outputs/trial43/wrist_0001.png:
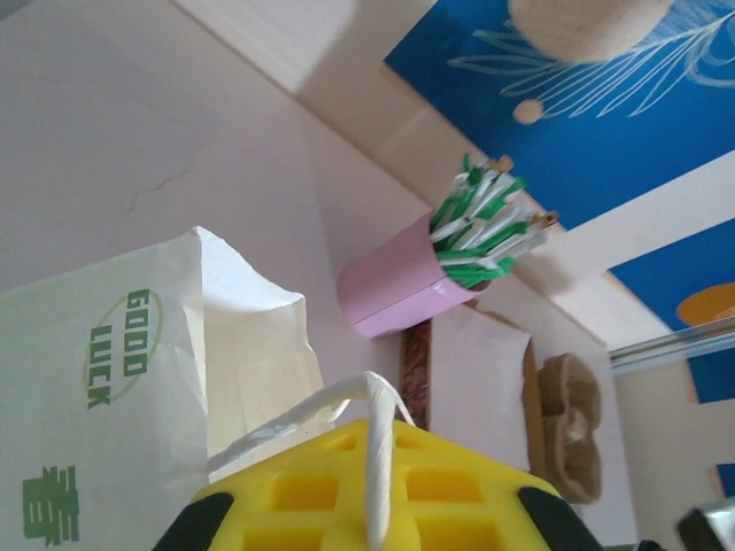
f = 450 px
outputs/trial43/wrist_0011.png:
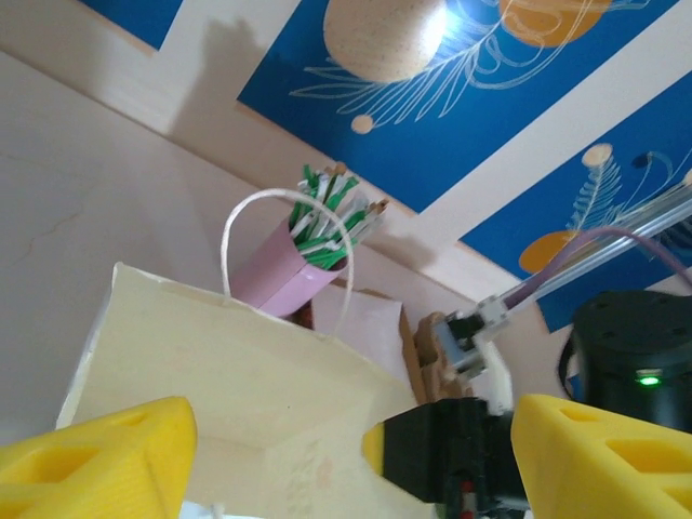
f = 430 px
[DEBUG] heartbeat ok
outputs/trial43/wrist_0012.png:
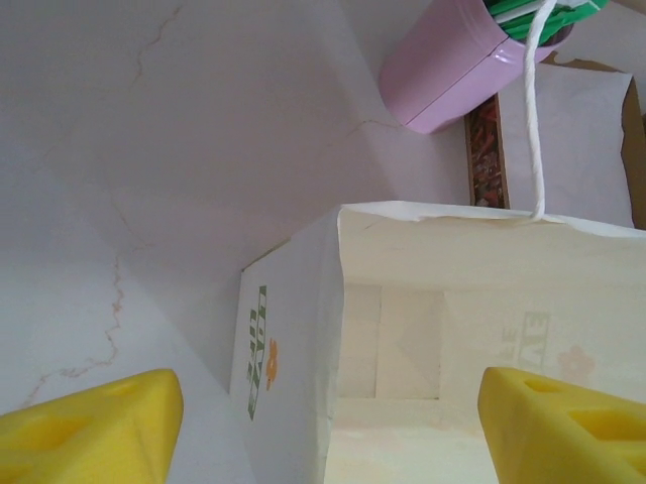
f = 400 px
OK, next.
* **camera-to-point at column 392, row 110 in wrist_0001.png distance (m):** 0.641
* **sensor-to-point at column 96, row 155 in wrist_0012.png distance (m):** 0.333
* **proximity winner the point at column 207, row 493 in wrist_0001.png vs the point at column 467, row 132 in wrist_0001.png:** point at column 207, row 493 in wrist_0001.png
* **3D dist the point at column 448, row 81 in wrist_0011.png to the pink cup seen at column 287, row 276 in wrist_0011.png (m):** 0.401
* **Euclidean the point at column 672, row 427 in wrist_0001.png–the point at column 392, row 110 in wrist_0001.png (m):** 0.793
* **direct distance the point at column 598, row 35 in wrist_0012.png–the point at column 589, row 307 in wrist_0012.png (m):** 0.501
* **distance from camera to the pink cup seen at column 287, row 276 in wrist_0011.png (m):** 0.539
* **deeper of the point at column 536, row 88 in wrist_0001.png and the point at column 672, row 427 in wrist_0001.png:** point at column 672, row 427 in wrist_0001.png
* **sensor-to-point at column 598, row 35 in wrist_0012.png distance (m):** 0.556
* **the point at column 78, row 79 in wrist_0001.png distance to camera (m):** 0.445
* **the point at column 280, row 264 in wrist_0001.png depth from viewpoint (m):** 0.515
